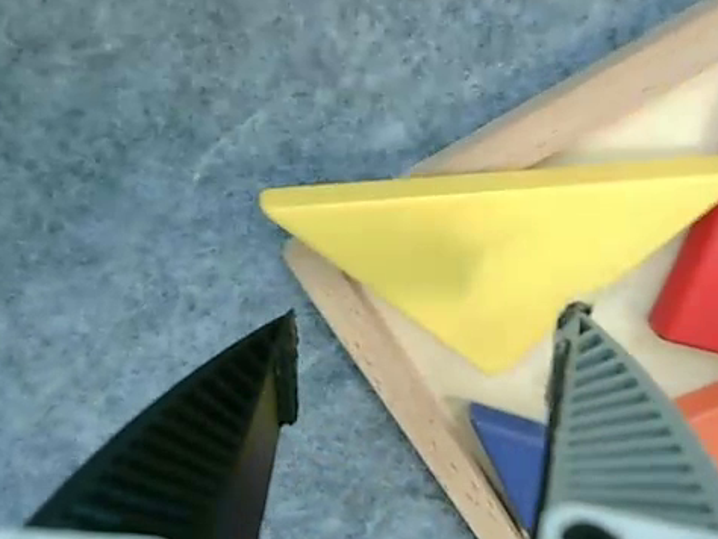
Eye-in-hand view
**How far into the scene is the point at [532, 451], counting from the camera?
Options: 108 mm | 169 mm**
169 mm

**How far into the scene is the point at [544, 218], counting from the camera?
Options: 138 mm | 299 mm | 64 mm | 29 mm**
138 mm

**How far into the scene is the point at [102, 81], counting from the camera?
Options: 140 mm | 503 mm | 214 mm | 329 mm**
140 mm

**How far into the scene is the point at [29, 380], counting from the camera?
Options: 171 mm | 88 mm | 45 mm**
171 mm

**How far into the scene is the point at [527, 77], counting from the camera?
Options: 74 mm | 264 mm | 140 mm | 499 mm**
140 mm

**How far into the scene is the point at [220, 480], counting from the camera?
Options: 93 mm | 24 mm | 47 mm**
93 mm

